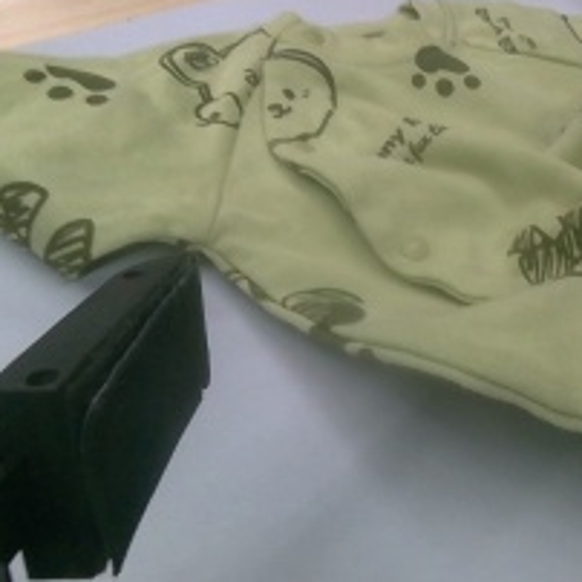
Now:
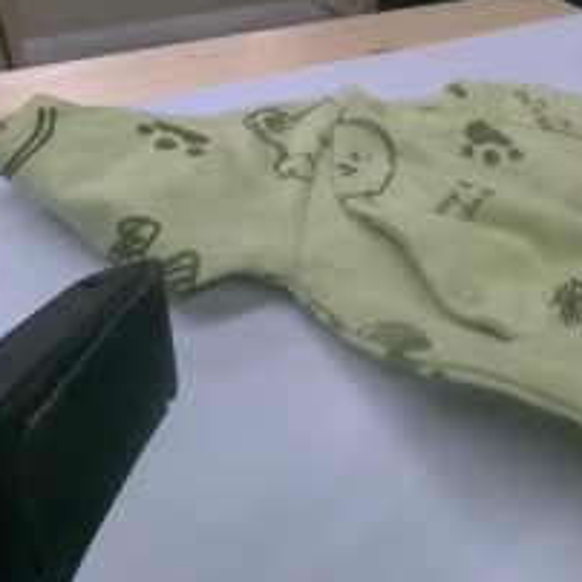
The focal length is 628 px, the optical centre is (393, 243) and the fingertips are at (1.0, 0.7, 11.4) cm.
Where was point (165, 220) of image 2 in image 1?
[55, 184]
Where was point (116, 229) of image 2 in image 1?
out of view
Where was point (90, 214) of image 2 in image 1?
out of view
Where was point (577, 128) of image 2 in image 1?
[544, 48]
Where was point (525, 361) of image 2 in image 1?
[463, 337]
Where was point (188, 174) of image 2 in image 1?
[86, 127]
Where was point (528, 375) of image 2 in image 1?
[465, 355]
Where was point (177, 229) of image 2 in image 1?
[69, 193]
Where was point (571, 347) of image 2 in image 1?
[518, 317]
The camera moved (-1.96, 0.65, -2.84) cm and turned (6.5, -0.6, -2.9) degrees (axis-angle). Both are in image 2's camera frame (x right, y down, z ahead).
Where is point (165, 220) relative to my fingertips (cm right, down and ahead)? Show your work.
In image 1: (55, 184)
Lens distortion: small
Without the rotation = (55, 184) rotated by (-6.5, 0.6, 2.9) degrees = (67, 239)
Shift in x = 67 - 165 = -98 px
Pixels from centre = 67 - 393 = -326 px
Depth = (focal length · move right - pixels from centre · move ahead) / shift = (628 · (-1.96) - (-326) · (-2.84)) / (-98) = (-1230.88 - 925.84) / (-98) = -2156.72 / (-98) = 22.0 cm
Right of the camera = (x - centre x) · depth / focal length = (165 - 393) · 22.0 / 628 = -8.0 cm
Down from the camera = (y - centre y) · depth / focal length = (220 - 243) · 22.0 / 628 = -0.8 cm
Offset = (right, down, depth) - fingertips = (-8.0, -0.8, 22.0) - (1.0, 0.7, 11.4) = (-9.0, -1.5, 10.6) cm
Would closing now pinch that exact spot? no
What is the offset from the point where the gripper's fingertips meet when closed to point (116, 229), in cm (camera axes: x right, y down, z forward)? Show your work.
In image 1: out of view, so can't triangulate
Depth ≈ 21.0 cm
Right of the camera = (x - centre x) · depth / focal length = (116 - 393) · 21.0 / 628 = -9.3 cm
Down from the camera = (y - centre y) · depth / focal length = (229 - 243) · 21.0 / 628 = -0.5 cm
Offset = (right, down, depth) - fingertips = (-9.3, -0.5, 21.0) - (1.0, 0.7, 11.4) = (-10.3, -1.2, 9.6) cm
Would closing now pinch that exact spot? no
